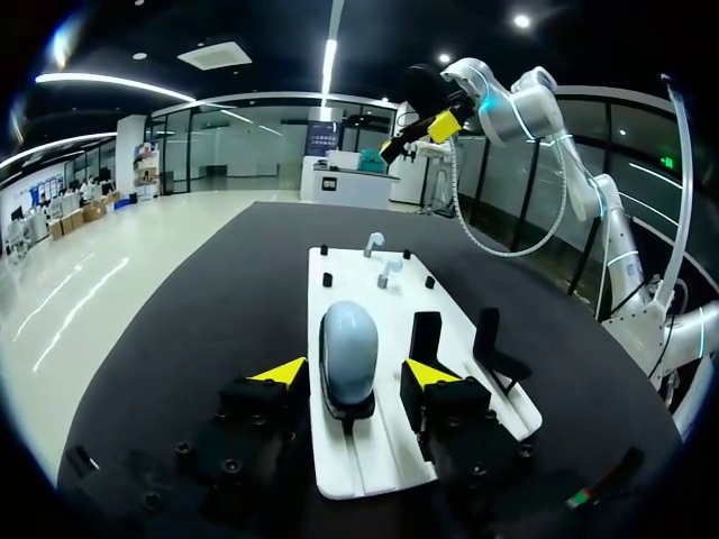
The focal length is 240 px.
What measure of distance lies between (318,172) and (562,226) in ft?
9.234

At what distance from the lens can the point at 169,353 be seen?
133mm

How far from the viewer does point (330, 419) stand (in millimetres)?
115

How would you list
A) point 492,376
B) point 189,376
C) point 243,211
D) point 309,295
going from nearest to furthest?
point 189,376 < point 492,376 < point 309,295 < point 243,211

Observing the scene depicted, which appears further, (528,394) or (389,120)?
(389,120)

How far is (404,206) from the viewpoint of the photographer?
14.097ft

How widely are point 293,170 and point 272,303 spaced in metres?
4.831

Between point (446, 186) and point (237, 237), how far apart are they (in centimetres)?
337.0

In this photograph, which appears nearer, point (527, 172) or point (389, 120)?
point (527, 172)

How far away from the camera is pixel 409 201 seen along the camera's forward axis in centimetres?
445.1

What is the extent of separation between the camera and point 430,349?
15.1 centimetres

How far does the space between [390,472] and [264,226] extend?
1.510 feet

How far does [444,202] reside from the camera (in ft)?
10.666

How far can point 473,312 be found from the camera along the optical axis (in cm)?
24.5

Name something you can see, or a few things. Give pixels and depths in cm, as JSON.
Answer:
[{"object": "white board", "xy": [371, 466], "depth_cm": 9.0}, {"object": "pale blue case", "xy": [347, 355], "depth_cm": 9.7}]

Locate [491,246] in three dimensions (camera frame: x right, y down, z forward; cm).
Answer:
(32.4, -6.8, 53.3)

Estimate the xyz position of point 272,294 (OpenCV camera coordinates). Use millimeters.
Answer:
(-94, 22, 233)

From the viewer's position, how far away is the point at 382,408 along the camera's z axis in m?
0.127
